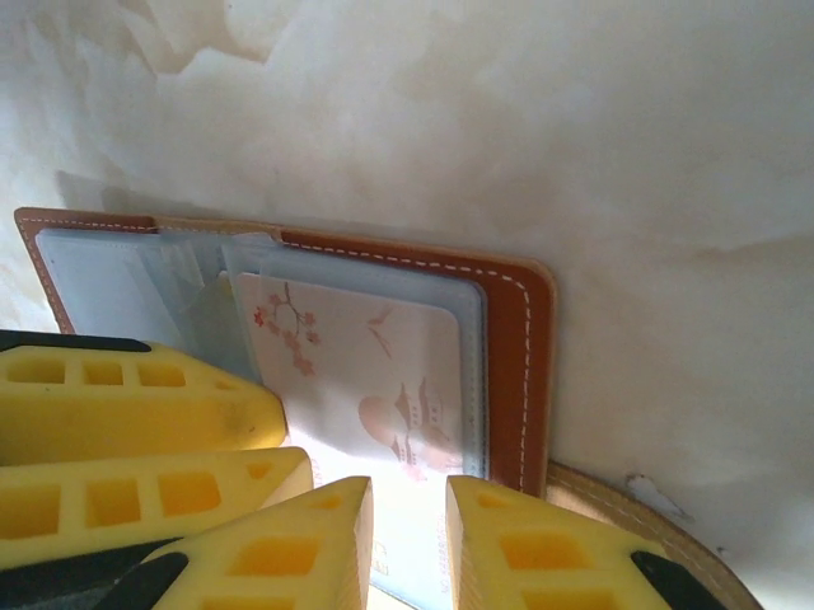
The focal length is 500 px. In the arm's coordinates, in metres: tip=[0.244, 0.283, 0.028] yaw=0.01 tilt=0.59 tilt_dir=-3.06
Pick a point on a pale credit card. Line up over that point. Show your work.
Pale credit card: at (369, 381)
Going straight down, the gripper lands at: (442, 460)
Offset right in the image ~ -0.017 m
Offset up in the image ~ 0.013 m
Image right, in the arm's axes = (cos(yaw), sin(yaw)) = (cos(0.01), sin(0.01)) = (1.000, 0.010)
Image up, in the arm's axes = (-sin(yaw), cos(yaw)) = (-0.010, 1.000)
Move = offset right * image right + offset up * image up = -0.017 * (1.000, 0.010) + 0.013 * (-0.010, 1.000) = (-0.017, 0.013) m
Target = tip + move = (0.244, 0.283) + (-0.017, 0.013) = (0.227, 0.296) m
Distance to move = sqrt((-0.017)**2 + 0.013**2) = 0.021 m
Lined up before moving (within 0.02 m)? 0.021 >= 0.02, so no
